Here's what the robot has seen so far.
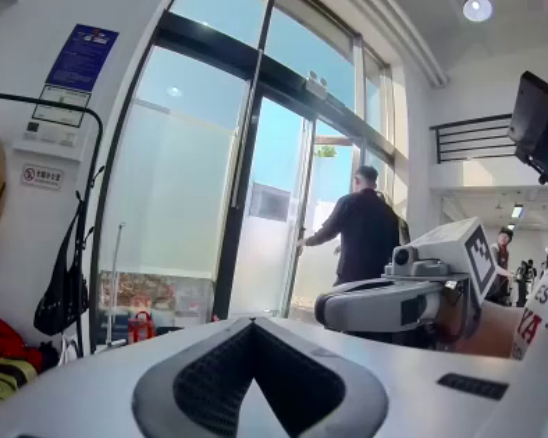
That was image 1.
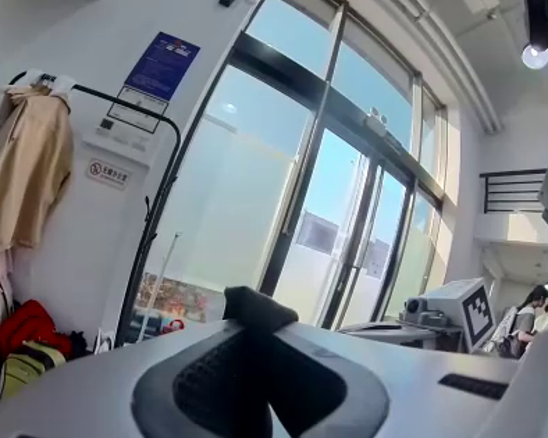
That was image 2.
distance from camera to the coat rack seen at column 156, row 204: 3 feet.
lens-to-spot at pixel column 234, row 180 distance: 5 feet.
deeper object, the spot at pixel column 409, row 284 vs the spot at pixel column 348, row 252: The spot at pixel column 409, row 284.
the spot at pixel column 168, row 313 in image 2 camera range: 5 feet.
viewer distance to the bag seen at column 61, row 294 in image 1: 2 feet.
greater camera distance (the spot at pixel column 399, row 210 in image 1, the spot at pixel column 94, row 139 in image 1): The spot at pixel column 399, row 210 in image 1.
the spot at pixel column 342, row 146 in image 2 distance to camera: 7 feet.
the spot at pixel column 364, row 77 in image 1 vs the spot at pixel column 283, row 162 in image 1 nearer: The spot at pixel column 283, row 162 in image 1.
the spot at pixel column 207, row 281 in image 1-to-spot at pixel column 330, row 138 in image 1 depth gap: 3 feet.
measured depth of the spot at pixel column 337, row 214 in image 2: 7 feet.
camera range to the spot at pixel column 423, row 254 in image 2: 10 feet.
